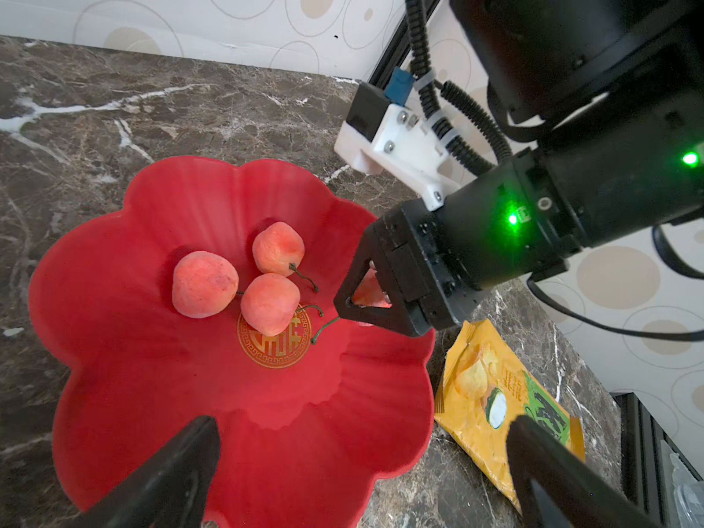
How much more distant from the viewpoint is the spot at pixel (634, 485) than the spot at pixel (408, 372)? Behind the spot at pixel (408, 372), at a greater camera distance, sits the spot at pixel (634, 485), by 141 mm.
